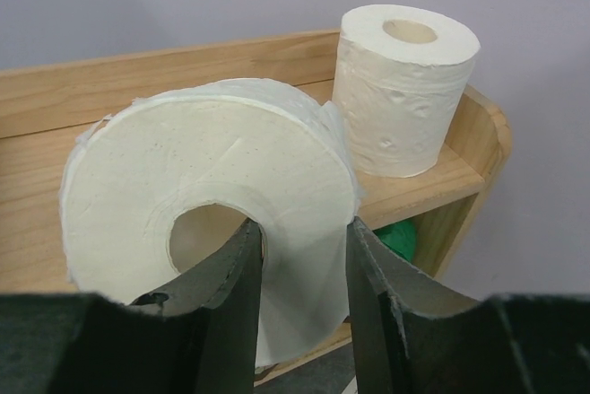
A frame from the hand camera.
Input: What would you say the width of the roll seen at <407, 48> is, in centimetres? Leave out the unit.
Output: 9.2
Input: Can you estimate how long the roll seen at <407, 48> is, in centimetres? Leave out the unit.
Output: 13.5
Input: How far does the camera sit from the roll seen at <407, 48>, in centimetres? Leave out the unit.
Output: 26.0
